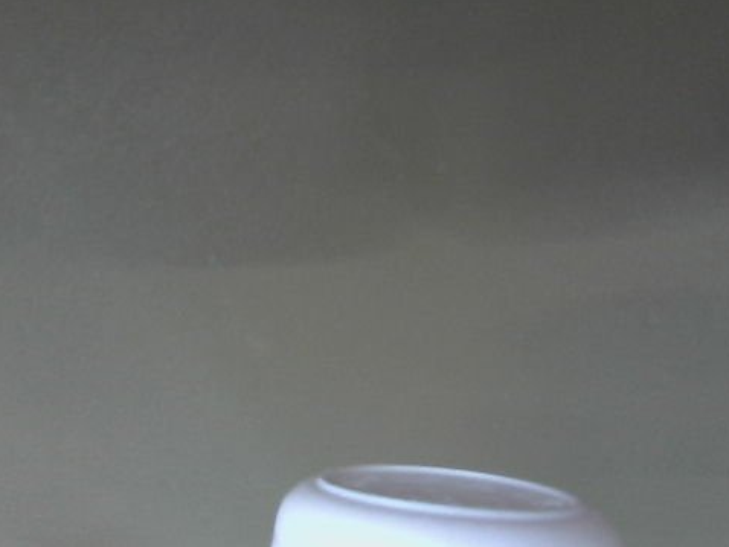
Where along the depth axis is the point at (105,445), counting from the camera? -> The depth is 24.0 cm.
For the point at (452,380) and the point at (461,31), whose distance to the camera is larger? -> The point at (452,380), I'd say.
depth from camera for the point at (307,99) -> The point at (307,99) sits about 11.0 cm away.
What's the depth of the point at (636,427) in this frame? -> It's about 21.6 cm away.
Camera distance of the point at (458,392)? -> That's 19.7 cm.
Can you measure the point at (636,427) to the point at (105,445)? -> Roughly 17.4 cm.
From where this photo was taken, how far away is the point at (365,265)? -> About 14.7 cm from the camera.
